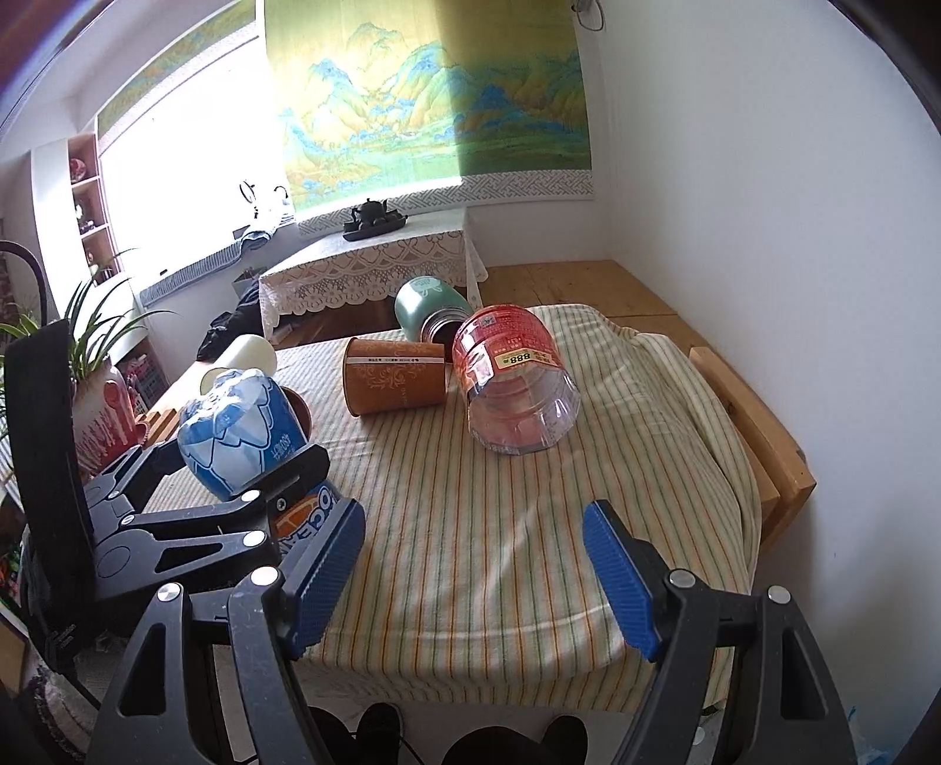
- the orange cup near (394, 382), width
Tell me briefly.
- It measures about 6.0 centimetres.
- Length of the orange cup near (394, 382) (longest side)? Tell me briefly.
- 8.6 centimetres or so.
